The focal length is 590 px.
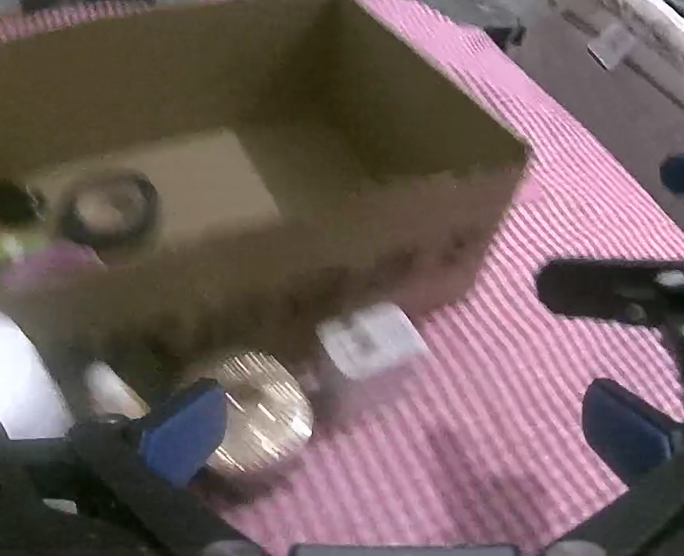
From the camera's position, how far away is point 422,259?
28.8cm

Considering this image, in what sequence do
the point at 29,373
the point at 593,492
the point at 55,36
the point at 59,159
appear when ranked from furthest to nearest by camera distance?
the point at 59,159 > the point at 55,36 > the point at 593,492 > the point at 29,373

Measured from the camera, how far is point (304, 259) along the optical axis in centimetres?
24.4

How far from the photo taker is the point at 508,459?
28.2 cm

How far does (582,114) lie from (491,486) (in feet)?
2.331

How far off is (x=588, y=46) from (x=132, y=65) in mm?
636

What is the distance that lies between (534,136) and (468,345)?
0.836 ft

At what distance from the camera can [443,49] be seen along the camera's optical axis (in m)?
0.581

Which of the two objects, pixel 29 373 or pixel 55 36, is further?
pixel 55 36

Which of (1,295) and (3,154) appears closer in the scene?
(1,295)

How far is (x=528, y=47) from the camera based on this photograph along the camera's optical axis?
2.877 feet

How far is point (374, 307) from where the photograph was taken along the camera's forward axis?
0.986 ft

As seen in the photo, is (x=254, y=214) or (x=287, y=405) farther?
(x=254, y=214)

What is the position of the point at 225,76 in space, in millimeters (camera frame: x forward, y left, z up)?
(405, 87, 145)

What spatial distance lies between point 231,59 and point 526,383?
295mm

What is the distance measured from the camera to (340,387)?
26.1 cm

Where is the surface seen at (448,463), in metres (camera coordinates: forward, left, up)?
(0.279, -0.052, -0.093)

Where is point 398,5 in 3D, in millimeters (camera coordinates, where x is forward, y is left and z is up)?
(646, -62, 326)

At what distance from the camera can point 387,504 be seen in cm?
26.1

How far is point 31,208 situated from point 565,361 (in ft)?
1.137

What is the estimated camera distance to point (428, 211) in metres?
0.259

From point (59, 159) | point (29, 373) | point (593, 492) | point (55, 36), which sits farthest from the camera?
point (59, 159)

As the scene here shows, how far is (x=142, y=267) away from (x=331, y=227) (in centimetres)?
7.7
